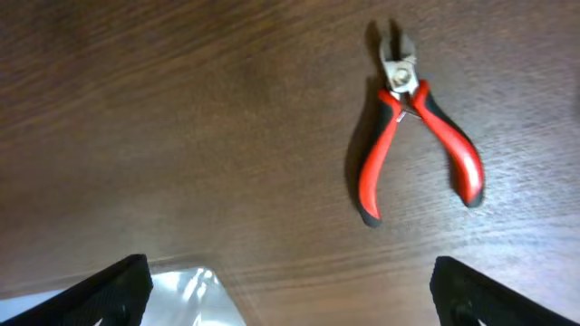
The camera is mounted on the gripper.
Operator: Work out which of the point at [325, 43] and the point at [275, 263] is closer to the camera. Reply in plain English.
Robot: That would be the point at [325, 43].
Operator: Is the point at [323, 310] farther from the camera than the point at [124, 26]?
Robot: yes
Operator: how far between the point at [323, 310] and the point at [479, 100]
Reply in plain English.
Robot: 0.188 metres
